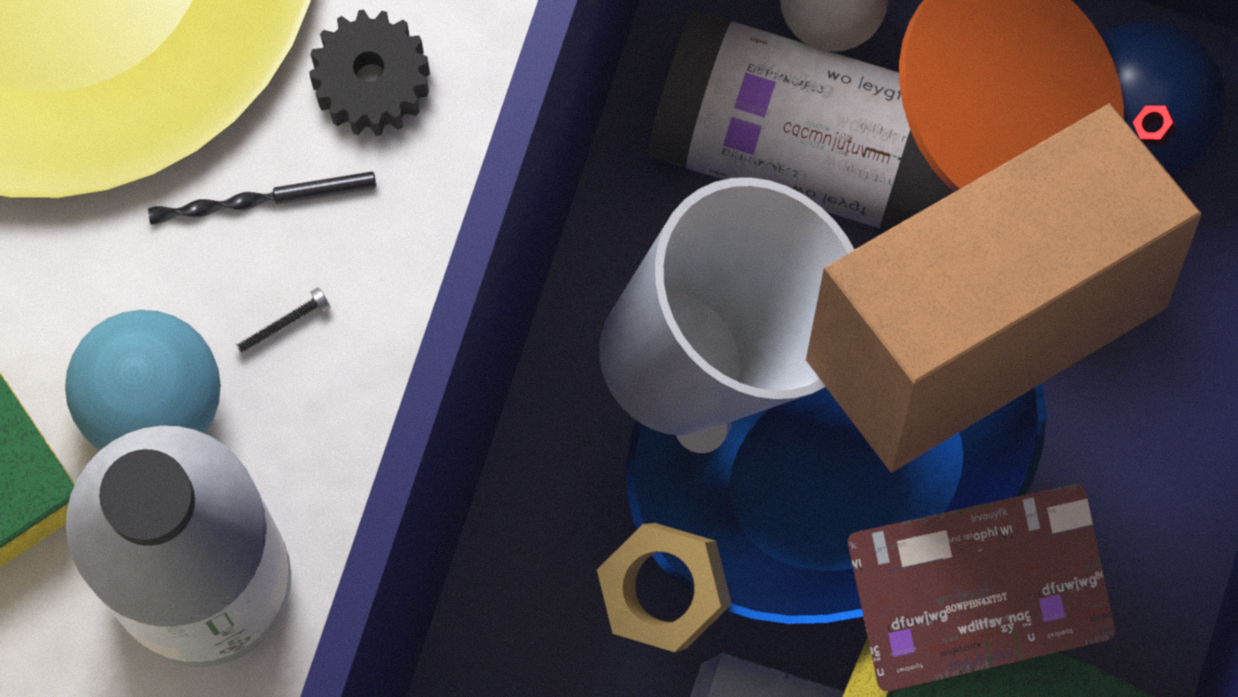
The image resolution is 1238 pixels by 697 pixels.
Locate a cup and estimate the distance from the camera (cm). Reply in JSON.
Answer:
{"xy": [724, 308], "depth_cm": 138.1}

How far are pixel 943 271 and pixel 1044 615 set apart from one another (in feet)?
0.448

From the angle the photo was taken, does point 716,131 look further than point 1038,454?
Yes

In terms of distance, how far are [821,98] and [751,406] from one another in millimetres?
160

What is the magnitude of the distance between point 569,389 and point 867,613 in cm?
20.2

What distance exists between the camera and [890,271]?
125.2 cm

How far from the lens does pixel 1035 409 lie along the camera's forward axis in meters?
1.349

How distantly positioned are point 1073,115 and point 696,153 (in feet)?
0.456

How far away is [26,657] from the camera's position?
1.440 metres

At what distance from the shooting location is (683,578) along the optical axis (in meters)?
1.347

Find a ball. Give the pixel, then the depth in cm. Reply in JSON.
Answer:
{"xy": [141, 377], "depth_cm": 140.5}

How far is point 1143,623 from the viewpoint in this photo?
1440 mm

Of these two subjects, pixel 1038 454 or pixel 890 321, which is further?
pixel 1038 454

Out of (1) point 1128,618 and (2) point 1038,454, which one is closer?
(2) point 1038,454

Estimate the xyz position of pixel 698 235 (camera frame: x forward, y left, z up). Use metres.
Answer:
(1.346, -0.027, 0.039)

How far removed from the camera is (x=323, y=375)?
1.463m

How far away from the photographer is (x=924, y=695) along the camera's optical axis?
1.308m

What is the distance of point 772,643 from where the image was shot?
143.9 cm

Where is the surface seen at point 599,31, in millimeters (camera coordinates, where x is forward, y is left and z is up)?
(1370, 7, 111)
